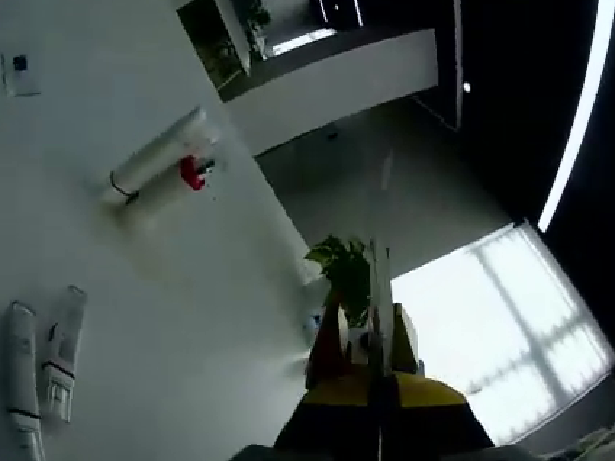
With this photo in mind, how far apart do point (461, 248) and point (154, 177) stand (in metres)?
2.741

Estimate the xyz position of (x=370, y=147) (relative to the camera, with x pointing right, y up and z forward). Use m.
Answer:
(0.728, 0.999, 3.508)

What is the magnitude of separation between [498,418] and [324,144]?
3497 millimetres

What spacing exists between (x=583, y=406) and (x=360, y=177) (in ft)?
10.706

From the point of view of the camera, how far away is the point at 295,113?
9.282ft

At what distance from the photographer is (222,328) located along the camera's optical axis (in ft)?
1.688

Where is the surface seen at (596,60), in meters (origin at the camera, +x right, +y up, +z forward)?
(1.406, 0.922, 0.844)

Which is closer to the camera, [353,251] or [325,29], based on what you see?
[353,251]

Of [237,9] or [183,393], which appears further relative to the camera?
[237,9]

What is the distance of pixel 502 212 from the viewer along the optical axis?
2588 millimetres

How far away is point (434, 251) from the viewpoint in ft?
8.644

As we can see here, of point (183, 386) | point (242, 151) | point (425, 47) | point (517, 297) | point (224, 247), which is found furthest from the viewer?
point (425, 47)

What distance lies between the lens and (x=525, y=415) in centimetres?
163.3

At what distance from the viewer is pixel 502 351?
197.6cm

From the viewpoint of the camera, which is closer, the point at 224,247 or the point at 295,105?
the point at 224,247

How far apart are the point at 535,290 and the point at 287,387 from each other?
2.511 m

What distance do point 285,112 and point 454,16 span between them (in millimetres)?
1851

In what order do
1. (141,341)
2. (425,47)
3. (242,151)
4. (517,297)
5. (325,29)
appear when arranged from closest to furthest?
(141,341), (242,151), (517,297), (425,47), (325,29)

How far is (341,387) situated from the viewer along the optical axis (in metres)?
0.090

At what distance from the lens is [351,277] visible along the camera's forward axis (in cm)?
114.2

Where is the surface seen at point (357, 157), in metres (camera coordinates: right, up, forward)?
(0.567, 0.858, 3.482)

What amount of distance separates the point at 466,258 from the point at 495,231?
1.431ft

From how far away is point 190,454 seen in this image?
27.1 cm
